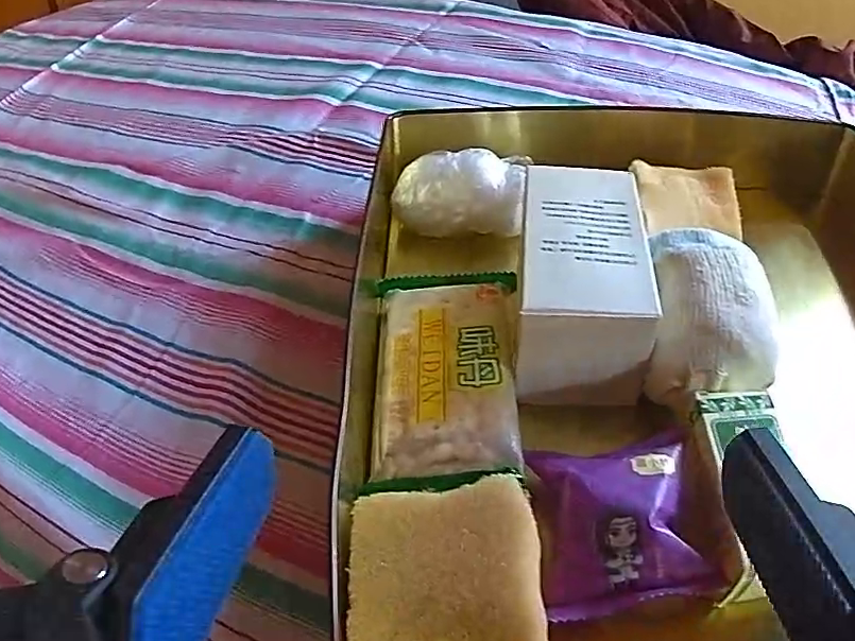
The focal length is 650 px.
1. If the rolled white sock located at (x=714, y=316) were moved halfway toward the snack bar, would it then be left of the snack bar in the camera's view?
no
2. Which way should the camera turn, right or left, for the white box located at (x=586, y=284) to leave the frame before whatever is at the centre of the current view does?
left
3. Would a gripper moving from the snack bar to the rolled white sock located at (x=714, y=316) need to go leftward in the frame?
no
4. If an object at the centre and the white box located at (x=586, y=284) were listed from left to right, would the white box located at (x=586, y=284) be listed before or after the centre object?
after
